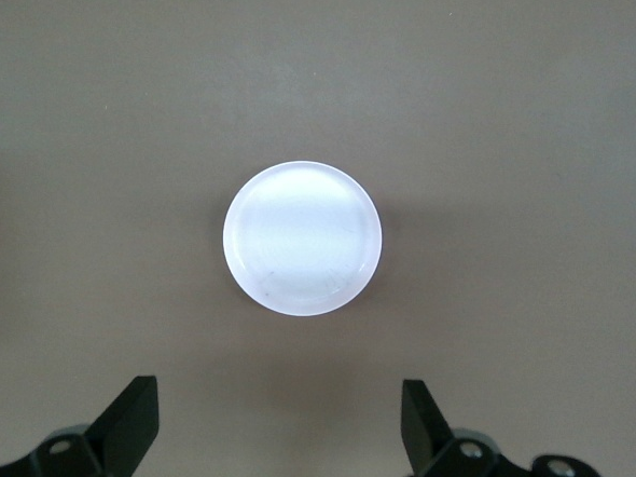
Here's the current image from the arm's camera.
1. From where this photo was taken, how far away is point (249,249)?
Point (249,249) sits about 501 millimeters away.
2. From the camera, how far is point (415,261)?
About 512 millimeters.
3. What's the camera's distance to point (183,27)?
Roughly 458 millimeters.
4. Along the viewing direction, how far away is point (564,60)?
It's roughly 468 millimeters from the lens.
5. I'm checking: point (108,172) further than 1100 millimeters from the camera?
no
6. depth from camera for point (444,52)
466 millimeters.
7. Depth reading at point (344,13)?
About 457 millimeters.
